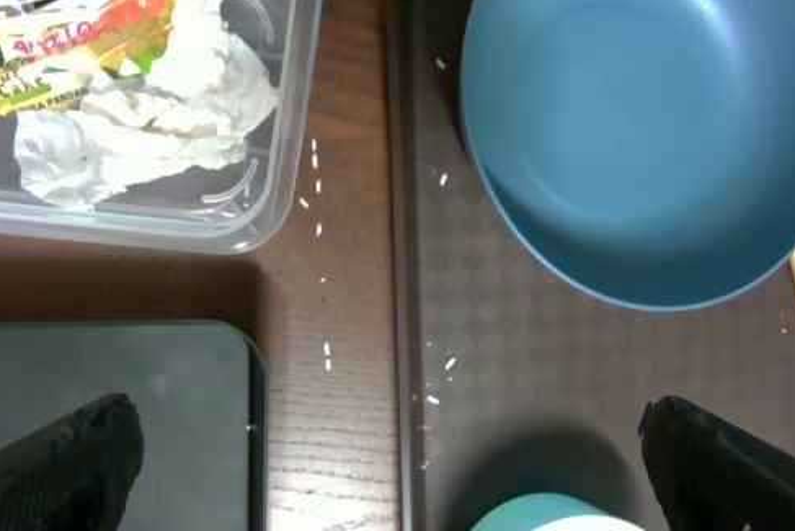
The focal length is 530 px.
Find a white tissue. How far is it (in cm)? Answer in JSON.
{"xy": [164, 123], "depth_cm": 21.0}
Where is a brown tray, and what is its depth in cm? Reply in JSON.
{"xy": [519, 419], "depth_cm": 28.1}
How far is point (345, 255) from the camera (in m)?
0.265
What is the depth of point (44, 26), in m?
0.211
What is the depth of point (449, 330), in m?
0.273
